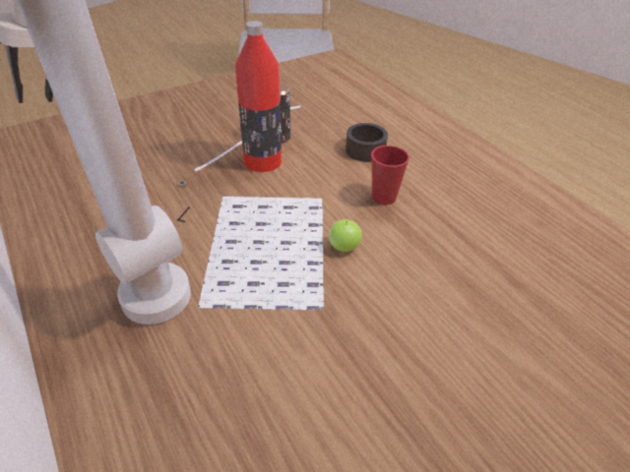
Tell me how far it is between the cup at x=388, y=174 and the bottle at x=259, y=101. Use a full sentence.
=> As the crow flies, the cup at x=388, y=174 to the bottle at x=259, y=101 is 11.7 inches.
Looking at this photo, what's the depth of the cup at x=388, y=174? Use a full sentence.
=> The picture puts the cup at x=388, y=174 at a depth of 37.6 inches.
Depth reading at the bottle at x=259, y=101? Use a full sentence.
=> The distance from the camera to the bottle at x=259, y=101 is 38.4 inches.
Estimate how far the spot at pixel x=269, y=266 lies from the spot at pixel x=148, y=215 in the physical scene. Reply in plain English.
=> Straight-line distance, the spot at pixel x=148, y=215 to the spot at pixel x=269, y=266: 10.3 inches.
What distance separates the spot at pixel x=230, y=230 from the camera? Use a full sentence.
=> From the lens, the spot at pixel x=230, y=230 is about 37.5 inches away.
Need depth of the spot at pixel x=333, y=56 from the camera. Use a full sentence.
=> From where the picture was taken, the spot at pixel x=333, y=56 is about 61.4 inches away.
